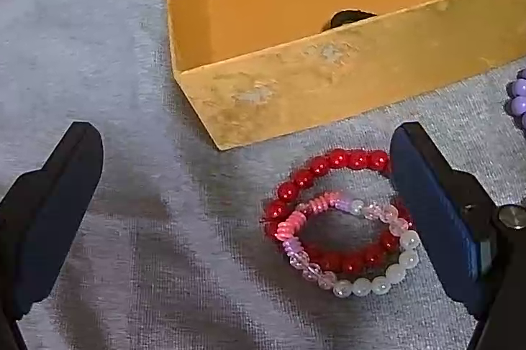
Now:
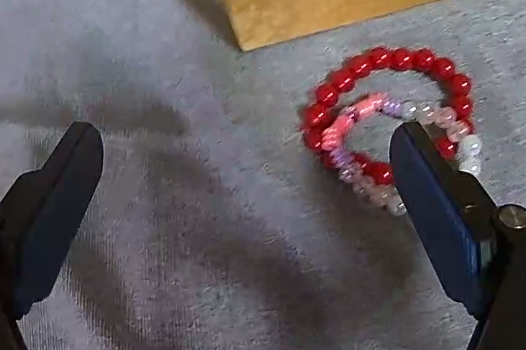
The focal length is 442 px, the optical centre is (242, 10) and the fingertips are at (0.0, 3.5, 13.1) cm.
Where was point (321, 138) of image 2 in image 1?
[277, 230]
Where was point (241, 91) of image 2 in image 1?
[217, 186]
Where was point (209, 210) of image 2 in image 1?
[184, 285]
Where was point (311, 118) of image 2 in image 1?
[272, 212]
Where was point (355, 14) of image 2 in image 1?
[319, 118]
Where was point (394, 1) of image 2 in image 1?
[356, 105]
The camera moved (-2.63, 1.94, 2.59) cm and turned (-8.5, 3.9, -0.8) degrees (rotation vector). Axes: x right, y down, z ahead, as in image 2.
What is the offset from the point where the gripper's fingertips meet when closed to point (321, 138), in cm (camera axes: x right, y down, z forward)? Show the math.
Match in image 1: (277, 230)
Lens distortion: large, but it mostly cancels out here
With the camera's turn undone = (277, 230) rotated by (8.5, -3.9, 0.8) degrees = (243, 153)
Shift in x = 243 - 321 = -78 px
Pixels from centre = 243 - 242 = 1 px
Depth = (focal length · move right - pixels from centre · move ahead) / shift = (442 · (-2.63) - 1 · 2.59) / (-78) = (-1162.46 - 2.59) / (-78) = -1165.05 / (-78) = 14.9 cm
Right of the camera ≈ 2.8 cm
Down from the camera ≈ 4.5 cm
Offset = (right, down, depth) - fingertips = (2.8, 4.5, 14.9) - (0.0, 3.5, 13.1) = (2.8, 1.0, 1.8) cm
Would closing now pinch that exact spot? maybe
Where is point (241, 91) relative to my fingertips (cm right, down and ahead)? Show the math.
Match in image 1: (217, 186)
Lens distortion: small
With the camera's turn undone = (217, 186) rotated by (8.5, -3.9, 0.8) degrees = (187, 114)
Shift in x = 187 - 241 = -54 px
Pixels from centre = 187 - 242 = -55 px
Depth = (focal length · move right - pixels from centre · move ahead) / shift = (442 · (-2.63) - (-55) · 2.59) / (-54) = (-1162.46 - (-142.45)) / (-54) = -1020.01 / (-54) = 18.9 cm
Right of the camera = (x - centre x) · depth / focal length = (241 - 242) · 18.9 / 442 = 0.0 cm
Down from the camera = (y - centre y) · depth / focal length = (91 - 10) · 18.9 / 442 = 3.5 cm
Offset = (right, down, depth) - fingertips = (0.0, 3.5, 18.9) - (0.0, 3.5, 13.1) = (0.0, 0.0, 5.8) cm
Would closing now pinch that exact spot? no
